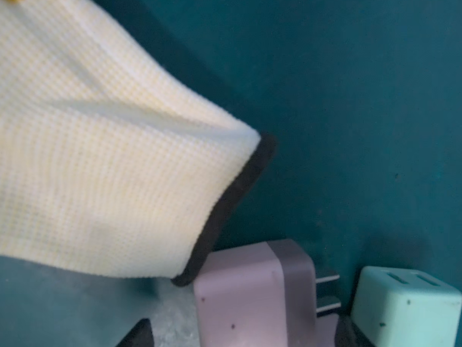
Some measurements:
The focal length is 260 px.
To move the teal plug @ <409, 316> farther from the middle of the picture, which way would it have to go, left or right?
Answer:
right
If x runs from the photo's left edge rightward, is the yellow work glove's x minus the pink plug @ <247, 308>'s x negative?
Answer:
yes
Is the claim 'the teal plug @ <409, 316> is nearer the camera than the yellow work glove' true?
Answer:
no
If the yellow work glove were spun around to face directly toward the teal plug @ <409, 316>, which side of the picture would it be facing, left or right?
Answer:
right
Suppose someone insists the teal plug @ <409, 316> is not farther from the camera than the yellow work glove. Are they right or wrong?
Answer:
wrong
